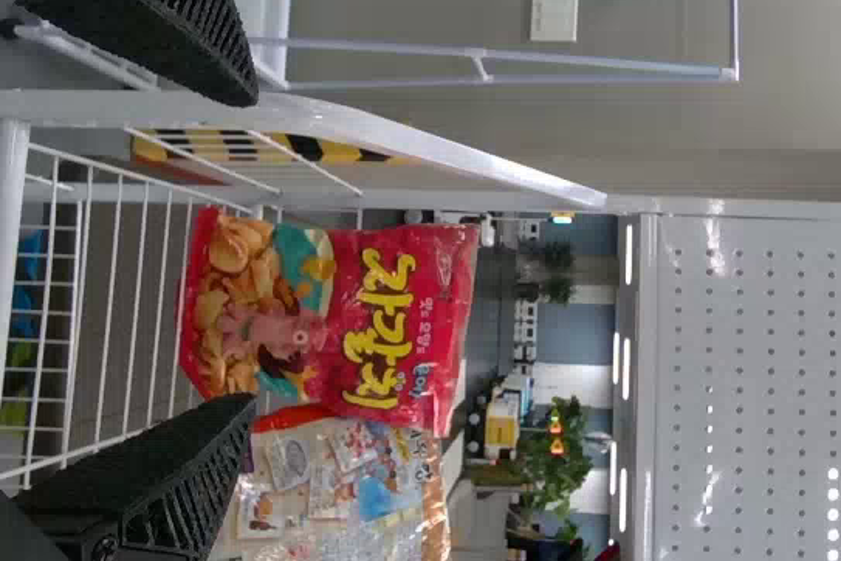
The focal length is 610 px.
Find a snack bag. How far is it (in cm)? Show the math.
Pixel: (338, 320)
Edge pixels: (185, 299), (463, 331)
Span in the image = √((463 - 185)² + (331 - 299)²) = 280 px
Physical span ≈ 21.2 cm
Distance = focal length × physical span / span in the image = 610 × 21.2 / 280 = 46.2 cm
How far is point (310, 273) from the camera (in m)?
0.452
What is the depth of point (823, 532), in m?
0.483
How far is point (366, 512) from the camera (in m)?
0.471
